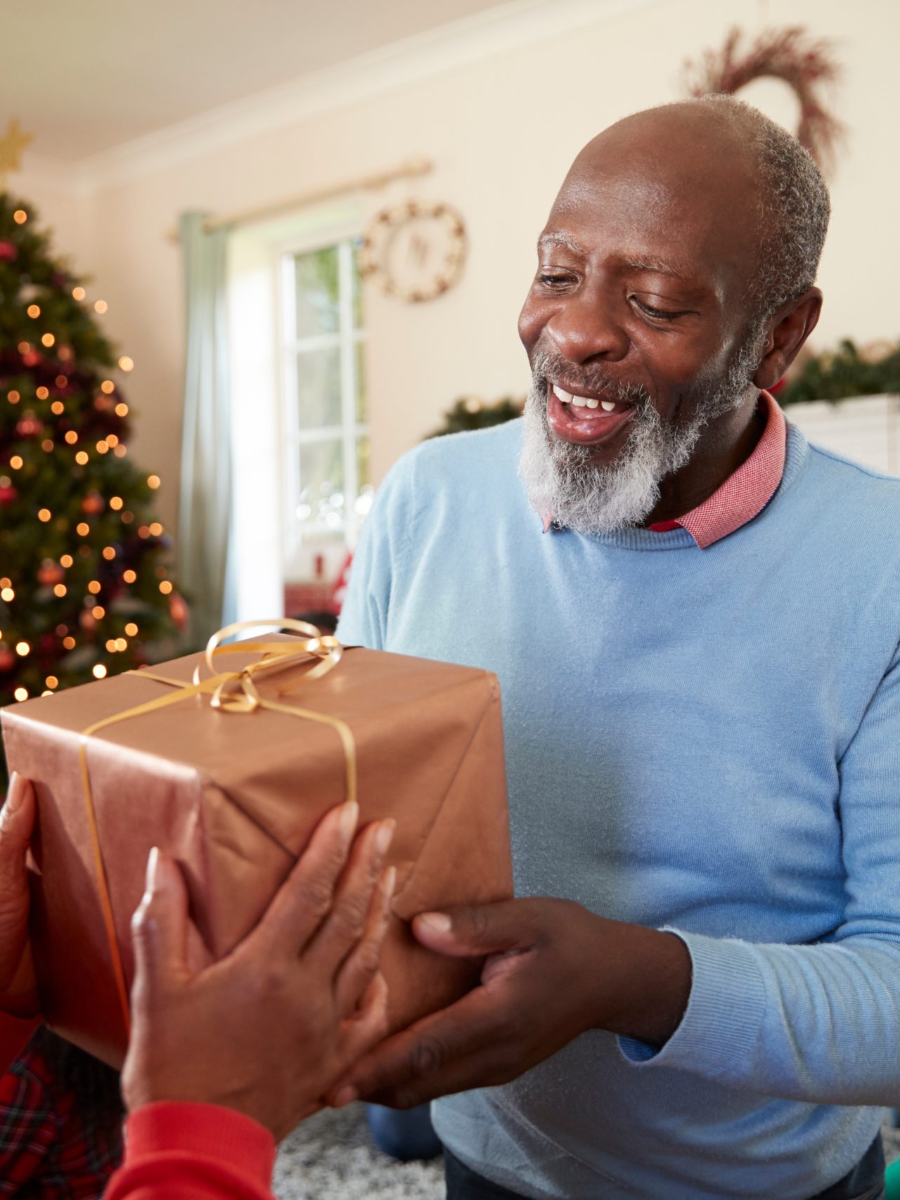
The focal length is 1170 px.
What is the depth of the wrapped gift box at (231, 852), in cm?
79.6
